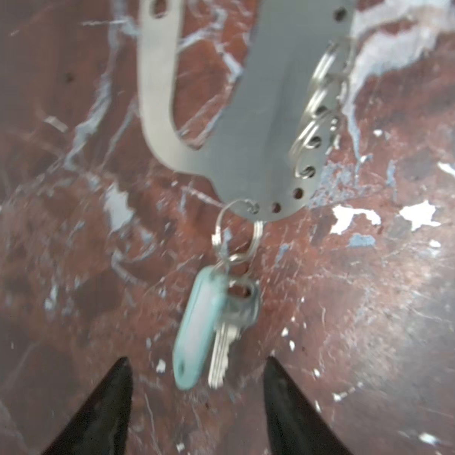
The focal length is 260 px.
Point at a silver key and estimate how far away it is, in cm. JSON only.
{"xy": [240, 313], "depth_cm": 11.1}
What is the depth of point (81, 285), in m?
0.137
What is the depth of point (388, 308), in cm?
9.7
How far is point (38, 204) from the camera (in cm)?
13.8
